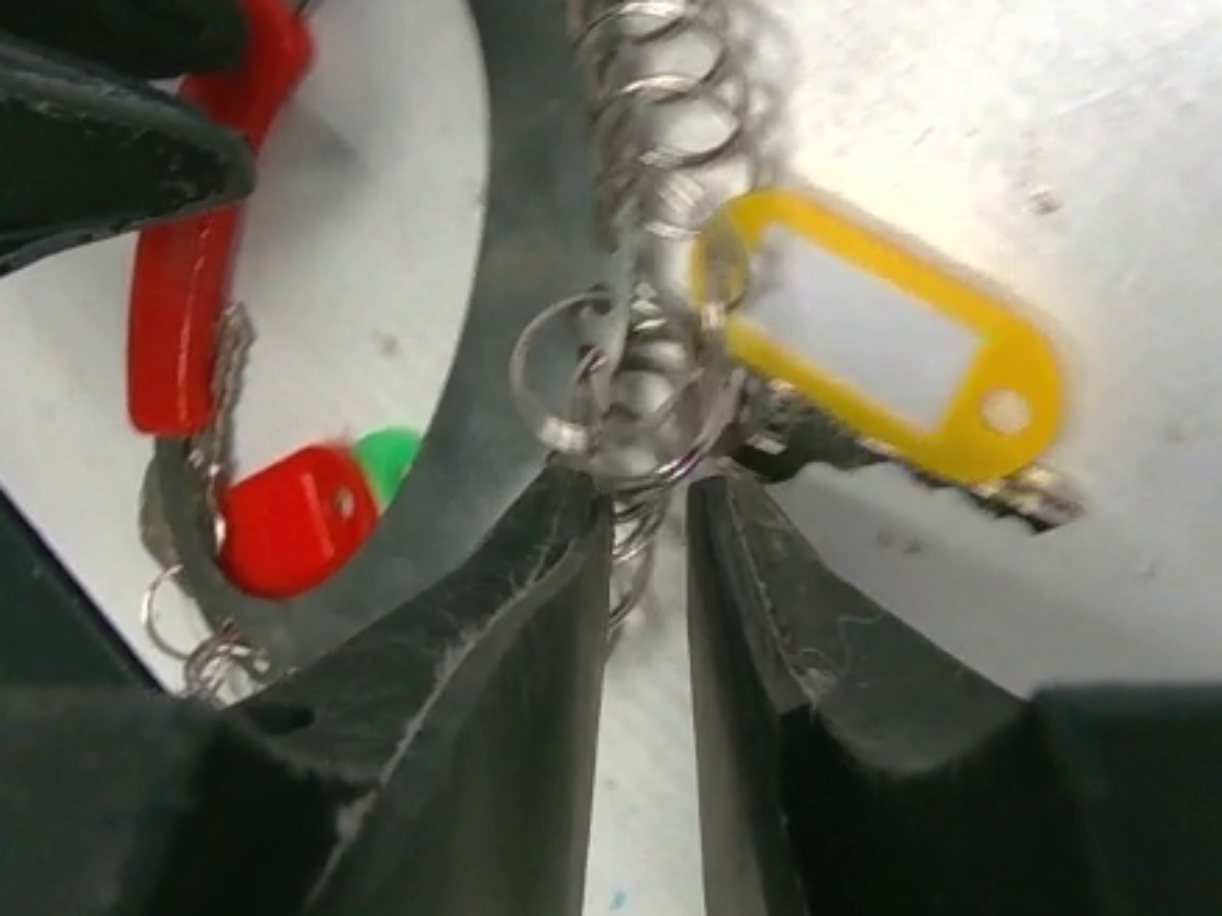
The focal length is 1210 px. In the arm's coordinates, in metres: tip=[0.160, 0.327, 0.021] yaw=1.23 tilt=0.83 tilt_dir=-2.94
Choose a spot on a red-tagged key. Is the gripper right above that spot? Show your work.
Red-tagged key: pixel (304, 513)
Spot straight below the gripper: (704, 458)
Error right in the image ≈ -0.072 m
Error up in the image ≈ -0.019 m
Image right, in the arm's axes = (cos(yaw), sin(yaw)) = (cos(1.23), sin(1.23)) = (0.334, 0.942)
Image up, in the arm's axes = (-sin(yaw), cos(yaw)) = (-0.942, 0.334)
Move = error right × image right + error up × image up = -0.072 × (0.334, 0.942) + (-0.019) × (-0.942, 0.334) = (-0.006, -0.074) m
New position = tip + move = (0.160, 0.327) + (-0.006, -0.074) = (0.154, 0.253) m
Length of the move = √((-0.006)² + (-0.074)²) = 0.074 m
Lined up (within 0.02 m)? 0.074 ≥ 0.02, so no
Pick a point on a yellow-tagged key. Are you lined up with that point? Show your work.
Yellow-tagged key: pixel (869, 324)
Spot straight below the gripper: (704, 458)
Error right in the image ≈ 0.021 m
Error up in the image ≈ 0.020 m
Image right, in the arm's axes = (cos(yaw), sin(yaw)) = (cos(1.23), sin(1.23)) = (0.334, 0.942)
Image up, in the arm's axes = (-sin(yaw), cos(yaw)) = (-0.942, 0.334)
Move = error right × image right + error up × image up = 0.021 × (0.334, 0.942) + 0.020 × (-0.942, 0.334) = (-0.012, 0.026) m
New position = tip + move = (0.160, 0.327) + (-0.012, 0.026) = (0.148, 0.353) m
Length of the move = √((-0.012)² + 0.026²) = 0.029 m
Lined up (within 0.02 m)? 0.029 ≥ 0.02, so no
